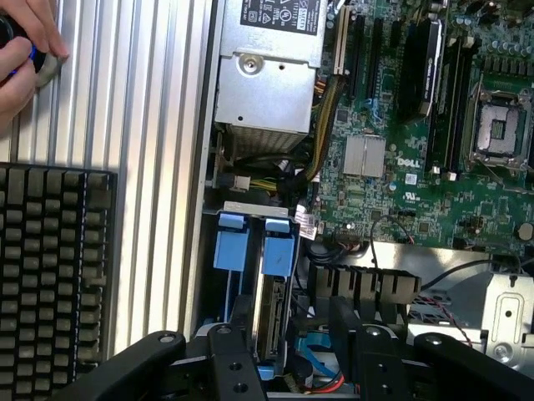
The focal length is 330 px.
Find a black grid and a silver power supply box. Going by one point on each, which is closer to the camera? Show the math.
Black grid: at (56, 212), depth ≈ 34.2 cm
Silver power supply box: at (271, 42), depth ≈ 21.3 cm
Comparison: 21.3 < 34.2
Closer to the camera: silver power supply box
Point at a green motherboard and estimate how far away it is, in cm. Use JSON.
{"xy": [479, 209], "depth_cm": 38.2}
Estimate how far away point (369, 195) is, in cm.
37.3
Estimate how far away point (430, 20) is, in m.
0.30
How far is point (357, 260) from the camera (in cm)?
38.8
